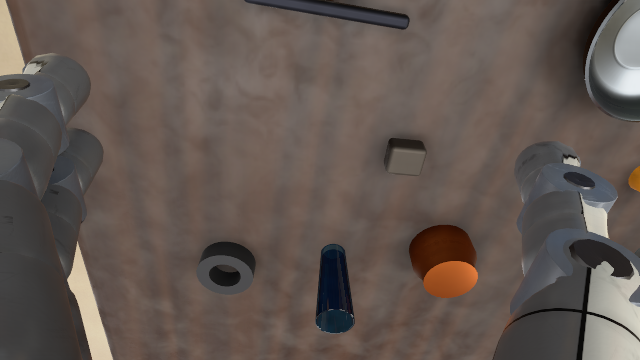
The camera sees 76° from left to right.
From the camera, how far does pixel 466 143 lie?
0.39 m

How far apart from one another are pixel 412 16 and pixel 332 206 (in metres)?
0.20

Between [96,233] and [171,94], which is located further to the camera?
[96,233]

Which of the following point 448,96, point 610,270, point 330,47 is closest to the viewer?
point 610,270

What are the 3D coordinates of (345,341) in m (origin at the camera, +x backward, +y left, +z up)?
(-0.566, -0.035, -0.224)

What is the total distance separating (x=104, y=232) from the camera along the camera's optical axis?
0.46 meters

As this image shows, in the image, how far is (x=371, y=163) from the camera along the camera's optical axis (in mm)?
404

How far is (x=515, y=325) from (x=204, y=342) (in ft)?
1.88

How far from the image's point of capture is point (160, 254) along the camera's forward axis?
18.71 inches

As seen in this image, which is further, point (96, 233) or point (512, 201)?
point (96, 233)

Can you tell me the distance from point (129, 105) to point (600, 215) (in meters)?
0.37

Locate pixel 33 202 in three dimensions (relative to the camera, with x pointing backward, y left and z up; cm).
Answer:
(-6.7, 4.7, -0.4)

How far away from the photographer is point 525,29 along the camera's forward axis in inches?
13.04

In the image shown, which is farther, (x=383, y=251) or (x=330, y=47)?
(x=383, y=251)

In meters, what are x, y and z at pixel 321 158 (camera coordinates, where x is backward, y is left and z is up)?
(-0.401, -0.001, 0.021)

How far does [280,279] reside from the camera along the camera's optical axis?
49.7cm

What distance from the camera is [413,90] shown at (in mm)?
361

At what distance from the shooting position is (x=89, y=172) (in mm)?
119

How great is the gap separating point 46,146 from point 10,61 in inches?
54.86

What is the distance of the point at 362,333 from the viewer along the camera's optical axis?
556 mm

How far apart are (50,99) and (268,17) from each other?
0.26m

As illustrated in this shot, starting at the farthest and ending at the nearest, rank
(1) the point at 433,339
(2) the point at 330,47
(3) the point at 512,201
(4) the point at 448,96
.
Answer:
(1) the point at 433,339
(3) the point at 512,201
(4) the point at 448,96
(2) the point at 330,47
